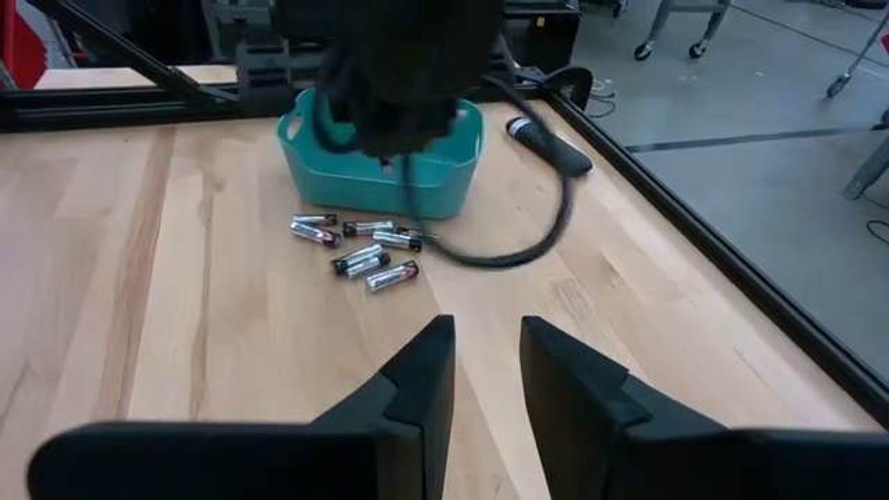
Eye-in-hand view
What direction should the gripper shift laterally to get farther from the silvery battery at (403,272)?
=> right
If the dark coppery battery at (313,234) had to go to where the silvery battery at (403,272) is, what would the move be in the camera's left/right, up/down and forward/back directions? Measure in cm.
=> 9.0 to the right, 3.6 down, 2.5 back
